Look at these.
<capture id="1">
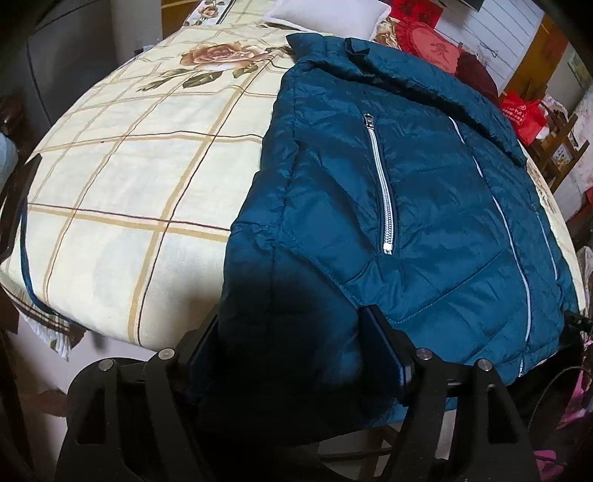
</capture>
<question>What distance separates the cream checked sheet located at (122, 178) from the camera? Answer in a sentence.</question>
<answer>It's roughly 14.4 cm from the lens.</answer>
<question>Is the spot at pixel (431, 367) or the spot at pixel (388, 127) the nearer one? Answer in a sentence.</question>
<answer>The spot at pixel (431, 367) is closer.</answer>
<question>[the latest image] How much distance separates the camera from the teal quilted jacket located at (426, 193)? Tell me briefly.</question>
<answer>Roughly 15.4 cm from the viewpoint.</answer>
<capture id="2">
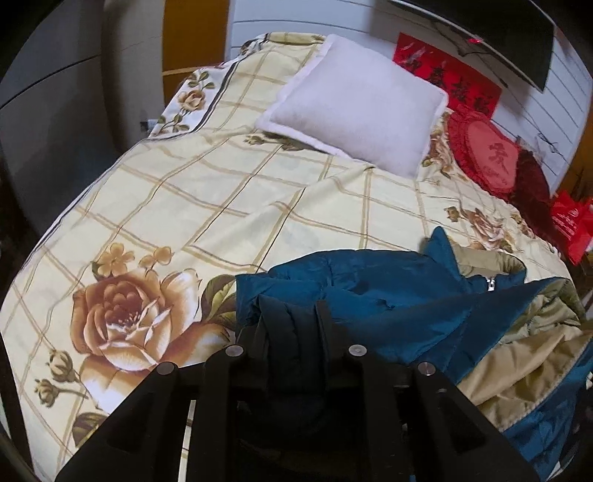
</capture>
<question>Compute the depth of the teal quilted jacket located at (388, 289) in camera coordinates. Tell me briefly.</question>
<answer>Depth: 19.2 cm.</answer>
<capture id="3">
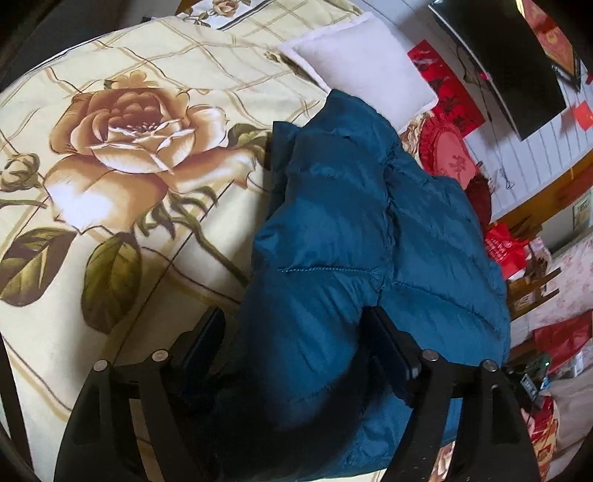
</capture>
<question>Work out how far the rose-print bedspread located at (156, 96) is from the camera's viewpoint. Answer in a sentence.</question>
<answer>I'd estimate 14.3 cm.</answer>
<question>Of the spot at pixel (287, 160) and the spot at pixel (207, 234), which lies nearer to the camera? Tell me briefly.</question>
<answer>Should be the spot at pixel (207, 234).</answer>
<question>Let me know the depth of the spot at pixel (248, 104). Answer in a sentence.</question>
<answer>I'd say 21.3 cm.</answer>
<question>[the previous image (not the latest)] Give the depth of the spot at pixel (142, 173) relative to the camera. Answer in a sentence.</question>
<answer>I'd estimate 28.1 cm.</answer>
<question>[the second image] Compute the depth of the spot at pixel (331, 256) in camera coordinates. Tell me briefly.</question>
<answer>Depth: 22.1 cm.</answer>
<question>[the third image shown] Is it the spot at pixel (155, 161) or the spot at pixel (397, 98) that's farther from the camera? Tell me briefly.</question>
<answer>The spot at pixel (397, 98), by depth.</answer>
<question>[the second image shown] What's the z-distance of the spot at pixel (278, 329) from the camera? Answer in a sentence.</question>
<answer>I'd say 9.7 cm.</answer>
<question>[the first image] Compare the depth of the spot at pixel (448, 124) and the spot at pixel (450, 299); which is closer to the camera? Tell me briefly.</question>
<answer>the spot at pixel (450, 299)</answer>
